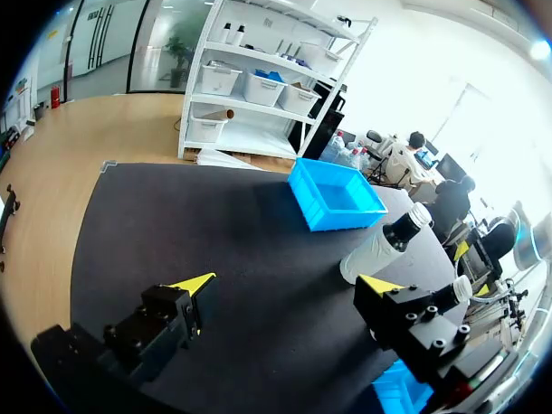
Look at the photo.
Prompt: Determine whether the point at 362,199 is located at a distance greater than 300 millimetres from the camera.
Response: Yep.

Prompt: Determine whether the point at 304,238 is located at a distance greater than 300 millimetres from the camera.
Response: Yep.

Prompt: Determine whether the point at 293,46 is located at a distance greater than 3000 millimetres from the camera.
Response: Nope.

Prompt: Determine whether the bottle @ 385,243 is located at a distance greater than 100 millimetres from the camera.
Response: Yep.

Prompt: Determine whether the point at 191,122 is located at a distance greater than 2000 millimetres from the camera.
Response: Nope.

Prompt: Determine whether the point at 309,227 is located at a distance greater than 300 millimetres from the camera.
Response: Yep.

